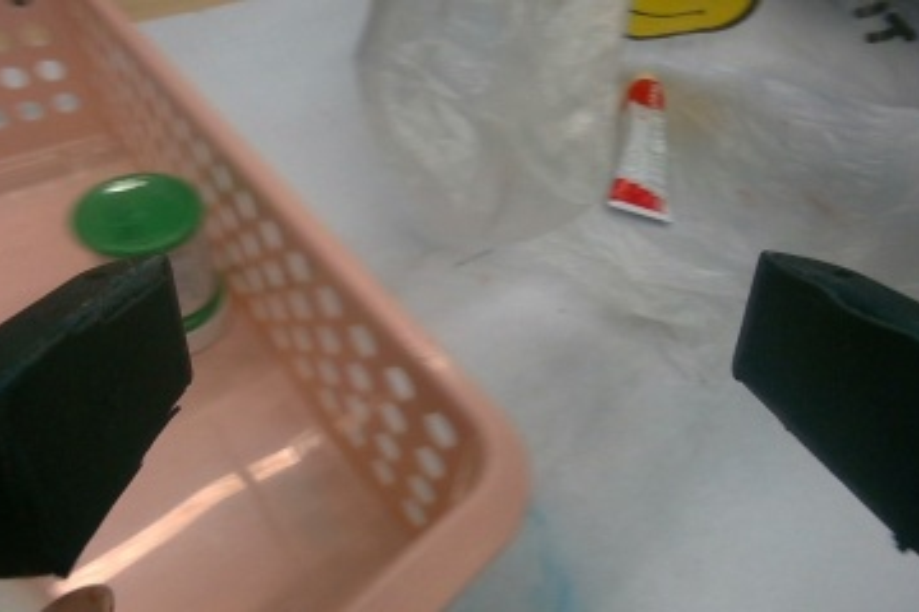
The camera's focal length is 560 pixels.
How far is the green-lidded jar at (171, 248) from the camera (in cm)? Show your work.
Actual size ≈ 5.4 cm
Edges: (105, 182), (223, 299)
Apparent size = √((223 − 105)² + (299 − 182)²) = 166 px
Distance from the camera = focal length × actual size ÷ apparent size = 560 × 5.4 ÷ 166 = 18.2 cm
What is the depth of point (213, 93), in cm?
31.7
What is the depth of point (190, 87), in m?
0.175
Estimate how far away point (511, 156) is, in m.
0.308
